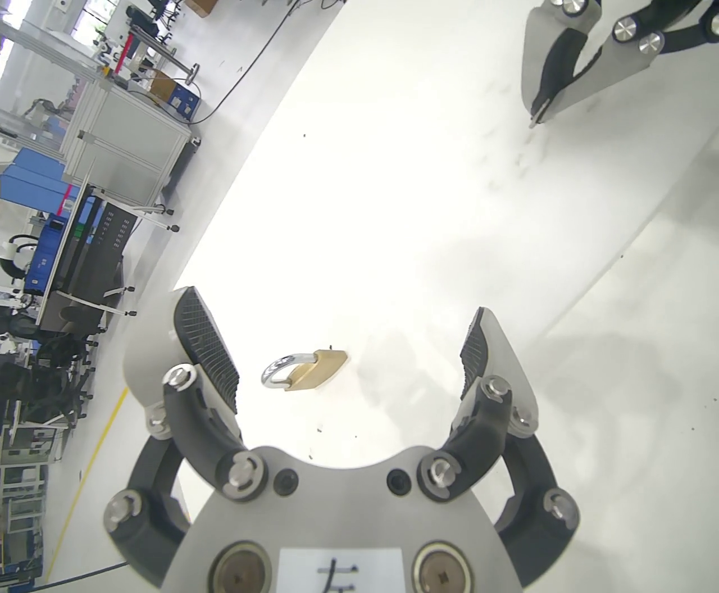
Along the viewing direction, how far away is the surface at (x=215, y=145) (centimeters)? Somewhere near 240.7 centimeters.
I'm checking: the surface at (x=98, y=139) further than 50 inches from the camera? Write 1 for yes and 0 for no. 1
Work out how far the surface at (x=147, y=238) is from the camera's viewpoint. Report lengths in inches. 120.5 inches from the camera.
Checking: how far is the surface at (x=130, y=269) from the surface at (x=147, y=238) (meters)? It comes to 0.535 meters.
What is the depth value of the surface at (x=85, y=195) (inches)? 81.4 inches, roughly.
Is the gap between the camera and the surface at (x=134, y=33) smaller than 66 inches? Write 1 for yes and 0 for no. 0
